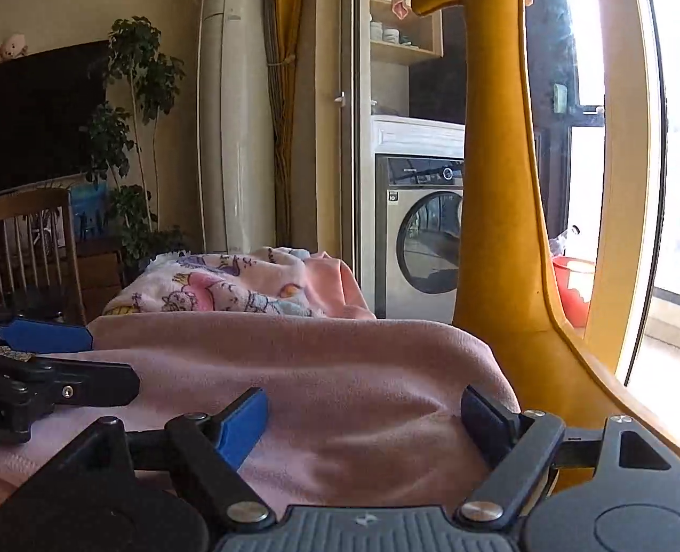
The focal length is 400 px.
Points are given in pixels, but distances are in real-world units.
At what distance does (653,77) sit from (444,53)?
68.72 inches

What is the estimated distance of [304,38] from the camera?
1430 millimetres

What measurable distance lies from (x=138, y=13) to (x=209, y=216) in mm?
1159

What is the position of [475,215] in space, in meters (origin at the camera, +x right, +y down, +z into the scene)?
(0.192, -0.088, 0.546)

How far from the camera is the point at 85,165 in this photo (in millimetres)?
1456

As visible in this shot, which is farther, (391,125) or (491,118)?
(391,125)

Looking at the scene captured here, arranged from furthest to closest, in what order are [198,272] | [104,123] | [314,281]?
1. [104,123]
2. [314,281]
3. [198,272]

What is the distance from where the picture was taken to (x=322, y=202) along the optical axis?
151.0 cm

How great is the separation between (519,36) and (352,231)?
1.059 m

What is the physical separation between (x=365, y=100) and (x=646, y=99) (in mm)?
1067

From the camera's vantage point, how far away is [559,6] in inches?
69.80

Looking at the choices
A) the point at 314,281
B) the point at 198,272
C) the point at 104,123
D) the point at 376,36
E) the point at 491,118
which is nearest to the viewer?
the point at 198,272

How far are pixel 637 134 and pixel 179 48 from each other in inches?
73.74

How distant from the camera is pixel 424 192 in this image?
1.656 m

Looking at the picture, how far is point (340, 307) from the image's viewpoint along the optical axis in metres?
0.363

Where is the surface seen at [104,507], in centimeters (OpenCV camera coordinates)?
(-4.0, 3.7, 5.0)

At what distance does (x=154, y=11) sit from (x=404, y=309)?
1.918 m

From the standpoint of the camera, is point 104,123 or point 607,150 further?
point 104,123

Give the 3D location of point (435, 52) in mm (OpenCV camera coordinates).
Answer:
(505, -1248, 1921)

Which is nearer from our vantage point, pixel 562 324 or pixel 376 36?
pixel 562 324

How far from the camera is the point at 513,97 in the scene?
1.586 ft

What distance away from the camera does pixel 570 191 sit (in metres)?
2.158

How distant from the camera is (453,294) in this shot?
187.3 centimetres
